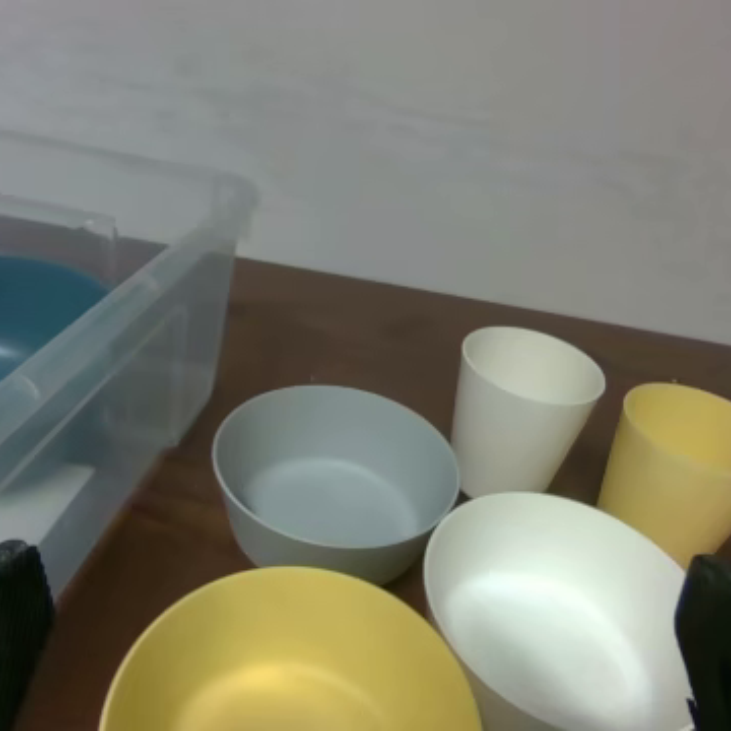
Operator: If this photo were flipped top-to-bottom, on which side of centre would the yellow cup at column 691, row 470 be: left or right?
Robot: Right.
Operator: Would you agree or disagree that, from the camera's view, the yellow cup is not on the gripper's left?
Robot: Agree.
